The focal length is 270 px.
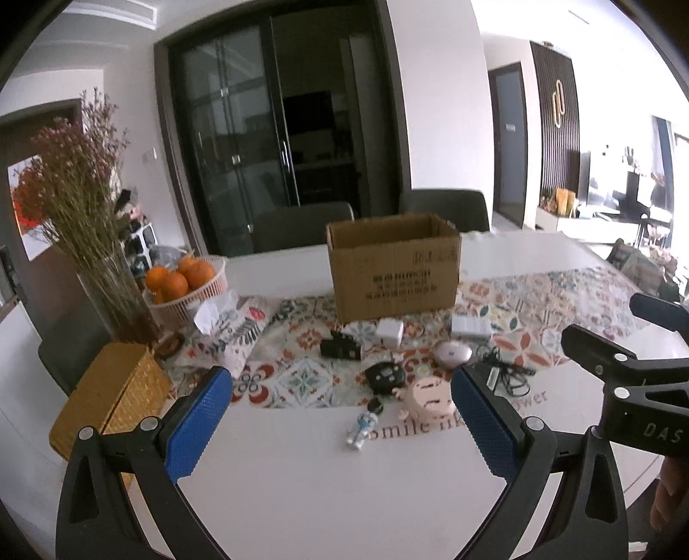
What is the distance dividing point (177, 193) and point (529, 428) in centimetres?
199.9

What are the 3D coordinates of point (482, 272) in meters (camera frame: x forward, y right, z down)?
(0.591, 0.349, -0.050)

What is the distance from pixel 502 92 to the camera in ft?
7.60

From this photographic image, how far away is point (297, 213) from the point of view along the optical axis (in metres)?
0.88

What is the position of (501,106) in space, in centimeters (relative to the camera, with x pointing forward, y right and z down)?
(251.3, 224.8, -262.7)

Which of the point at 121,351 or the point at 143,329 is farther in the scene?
the point at 143,329

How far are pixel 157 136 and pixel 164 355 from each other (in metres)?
1.71

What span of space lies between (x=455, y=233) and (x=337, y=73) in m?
1.71

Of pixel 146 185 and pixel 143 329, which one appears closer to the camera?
pixel 143 329

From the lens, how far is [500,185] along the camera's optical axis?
3.18 meters

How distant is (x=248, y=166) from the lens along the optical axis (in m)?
1.53

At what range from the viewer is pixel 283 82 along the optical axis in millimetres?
1391

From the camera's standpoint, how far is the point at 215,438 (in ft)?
1.02

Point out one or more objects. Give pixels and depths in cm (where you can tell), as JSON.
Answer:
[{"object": "small white astronaut figurine", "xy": [361, 430], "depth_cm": 29.2}, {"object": "yellow woven box", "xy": [112, 396]}, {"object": "floral fabric tissue pouch", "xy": [237, 331], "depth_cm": 43.2}]

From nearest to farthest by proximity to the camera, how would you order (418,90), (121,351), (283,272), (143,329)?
(121,351) → (143,329) → (283,272) → (418,90)

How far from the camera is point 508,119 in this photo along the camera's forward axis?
2.51 m

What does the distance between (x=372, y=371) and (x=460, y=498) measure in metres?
0.22

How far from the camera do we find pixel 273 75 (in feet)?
3.88
